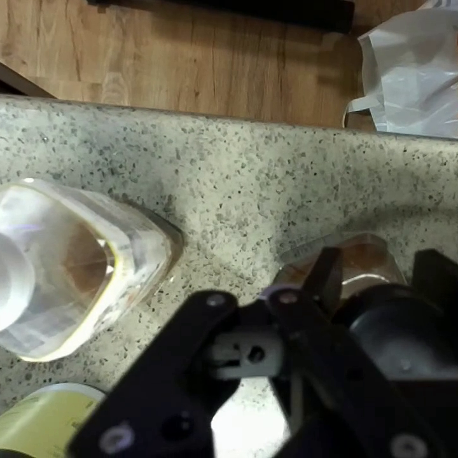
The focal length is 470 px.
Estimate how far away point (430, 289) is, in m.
0.145
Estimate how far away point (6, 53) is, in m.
1.118
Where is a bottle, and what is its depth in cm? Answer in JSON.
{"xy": [23, 280], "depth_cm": 13.6}
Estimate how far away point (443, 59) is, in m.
0.988
